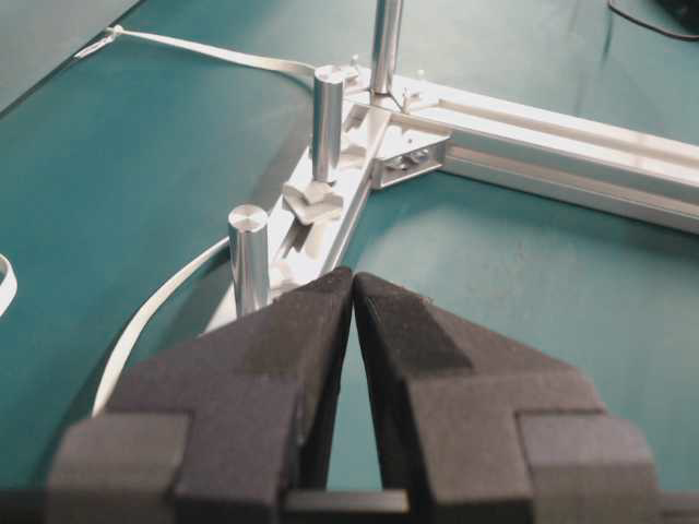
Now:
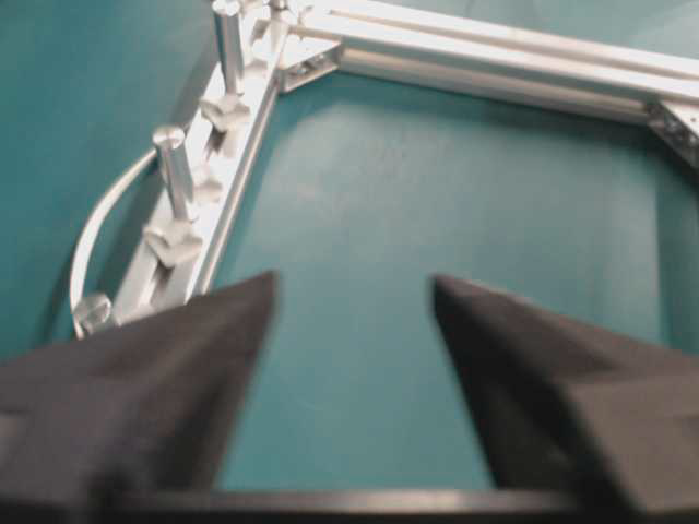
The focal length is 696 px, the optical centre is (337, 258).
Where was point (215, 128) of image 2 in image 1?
[298, 220]
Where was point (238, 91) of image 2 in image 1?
[329, 179]
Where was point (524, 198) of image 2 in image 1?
[674, 337]
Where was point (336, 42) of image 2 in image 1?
[444, 135]
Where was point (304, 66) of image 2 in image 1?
[403, 160]
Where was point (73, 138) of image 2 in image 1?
[128, 221]
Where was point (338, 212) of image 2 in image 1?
hidden
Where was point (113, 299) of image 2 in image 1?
hidden
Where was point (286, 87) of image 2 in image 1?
[381, 184]
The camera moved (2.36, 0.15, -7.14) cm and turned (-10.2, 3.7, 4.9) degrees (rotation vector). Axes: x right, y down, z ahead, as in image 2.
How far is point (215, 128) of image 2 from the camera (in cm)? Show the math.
Same point in image 1: (298, 220)
Lens distortion: small
Corrected for the turn = (298, 220) rotated by (10.2, -3.7, -4.9) degrees = (242, 98)
Parallax in y = 98 - 128 = -30 px
Pixels from centre = 98 - 258 = -160 px
Depth = (focal length * move down - pixels from centre * move ahead) / parallax = (696 * 0.15 - (-160) * (-7.14)) / (-30) = (104.4 - 1142.4) / (-30) = -1038 / (-30) = 34.6 cm
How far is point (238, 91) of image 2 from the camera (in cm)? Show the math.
Same point in image 1: (329, 179)
Lens distortion: small
Corrected for the turn = (329, 179) rotated by (10.2, -3.7, -4.9) degrees = (270, 52)
Parallax in y = 52 - 91 = -39 px
Pixels from centre = 52 - 258 = -206 px
Depth = (focal length * move down - pixels from centre * move ahead) / parallax = (696 * 0.15 - (-206) * (-7.14)) / (-39) = (104.4 - 1470.84) / (-39) = -1366.44 / (-39) = 35.0 cm
